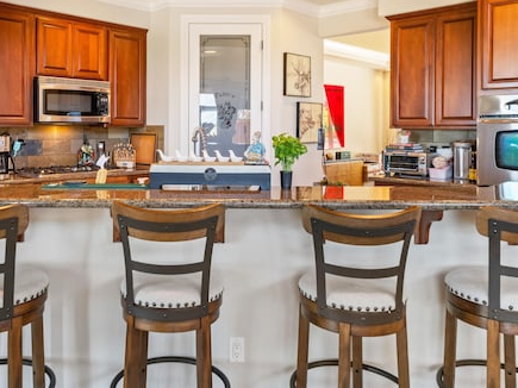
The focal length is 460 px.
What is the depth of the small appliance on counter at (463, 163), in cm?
395.5
